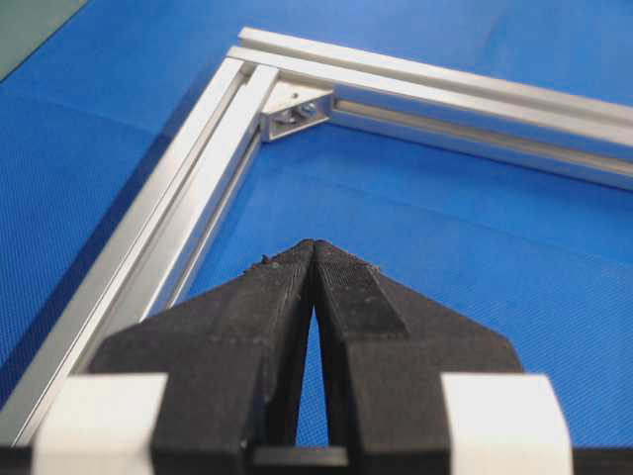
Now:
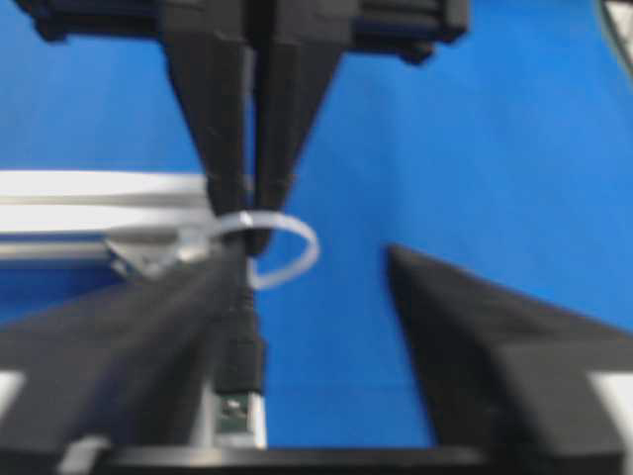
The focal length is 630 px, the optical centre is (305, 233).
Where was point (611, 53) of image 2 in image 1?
out of view
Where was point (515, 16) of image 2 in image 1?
out of view
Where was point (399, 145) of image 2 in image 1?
out of view
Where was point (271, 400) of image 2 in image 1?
out of view
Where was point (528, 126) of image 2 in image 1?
out of view
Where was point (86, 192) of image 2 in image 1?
out of view
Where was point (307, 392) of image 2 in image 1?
out of view
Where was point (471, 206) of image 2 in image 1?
out of view
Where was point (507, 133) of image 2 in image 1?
out of view
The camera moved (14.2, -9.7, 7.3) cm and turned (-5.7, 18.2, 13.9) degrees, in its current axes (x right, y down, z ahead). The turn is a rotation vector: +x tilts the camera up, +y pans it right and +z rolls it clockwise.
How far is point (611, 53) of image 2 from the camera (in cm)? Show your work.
Same point in image 1: out of view, so can't triangulate
Depth by eye ≈ 43.5 cm
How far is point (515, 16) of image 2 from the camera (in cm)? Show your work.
Same point in image 1: out of view, so can't triangulate
Depth by eye ≈ 44.5 cm
